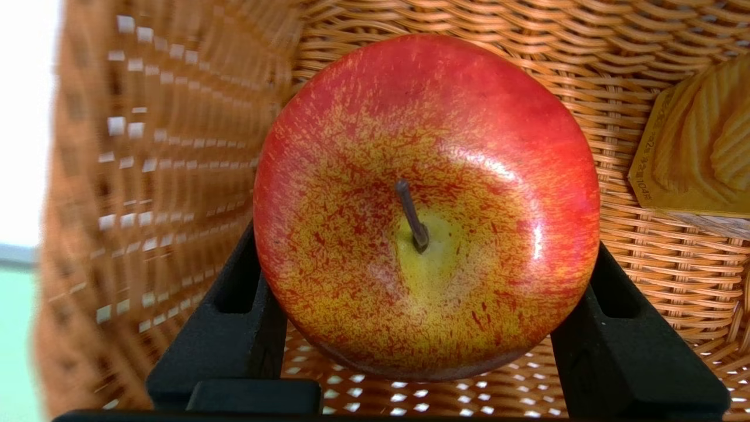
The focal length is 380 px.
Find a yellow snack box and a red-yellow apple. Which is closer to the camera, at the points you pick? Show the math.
Yellow snack box: at (696, 146), depth ≈ 13.4 cm
Red-yellow apple: at (428, 205), depth ≈ 6.9 cm
Comparison: 6.9 < 13.4
Answer: red-yellow apple
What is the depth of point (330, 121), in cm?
6.7
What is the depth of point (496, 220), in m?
0.067
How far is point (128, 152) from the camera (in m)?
0.102
